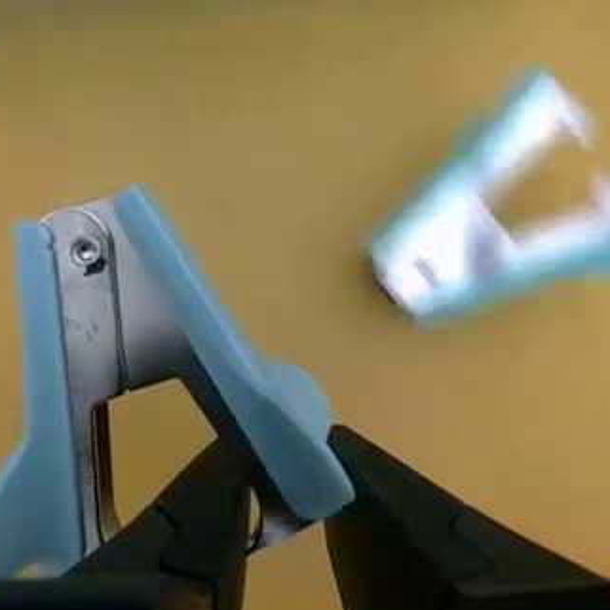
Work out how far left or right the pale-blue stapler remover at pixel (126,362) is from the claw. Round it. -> Should be 1 inch left.
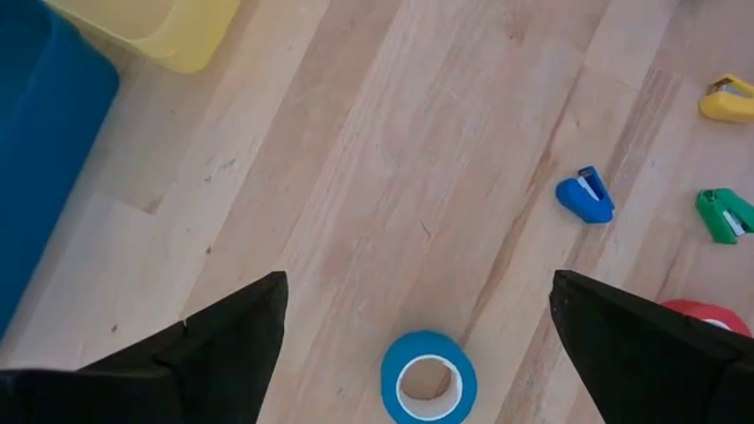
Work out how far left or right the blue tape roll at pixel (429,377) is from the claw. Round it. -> Should be 1 inch right.
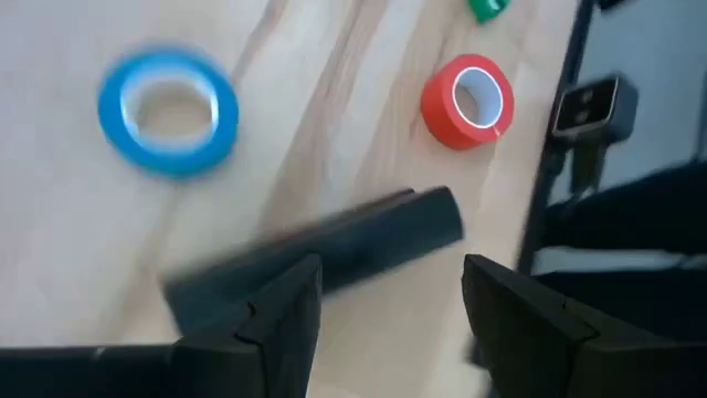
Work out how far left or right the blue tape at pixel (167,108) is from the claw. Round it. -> Should be 4 inches left.
